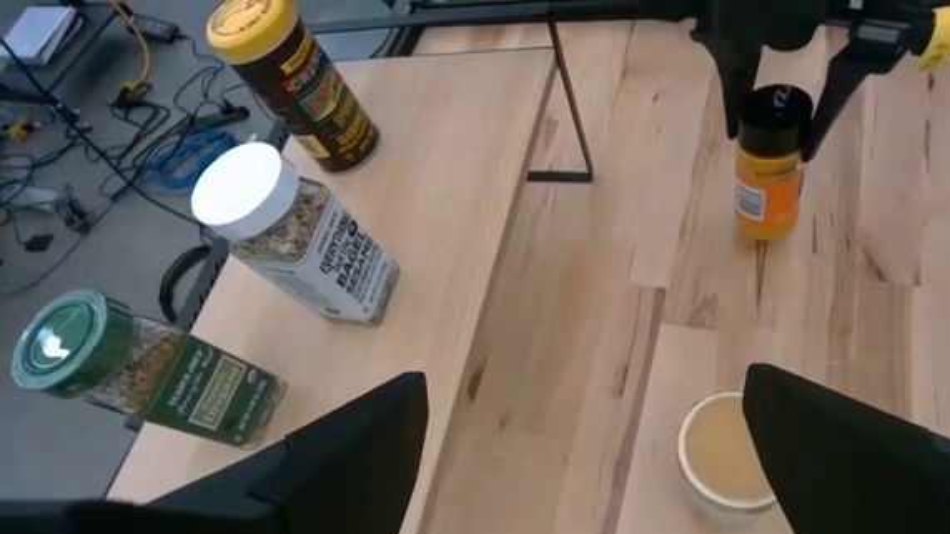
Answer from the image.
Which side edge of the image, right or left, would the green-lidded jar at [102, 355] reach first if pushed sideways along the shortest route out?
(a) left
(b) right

a

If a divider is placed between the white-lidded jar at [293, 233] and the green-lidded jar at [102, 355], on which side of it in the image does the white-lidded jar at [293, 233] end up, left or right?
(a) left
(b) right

b

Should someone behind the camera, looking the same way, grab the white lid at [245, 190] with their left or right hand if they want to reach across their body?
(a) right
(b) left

a

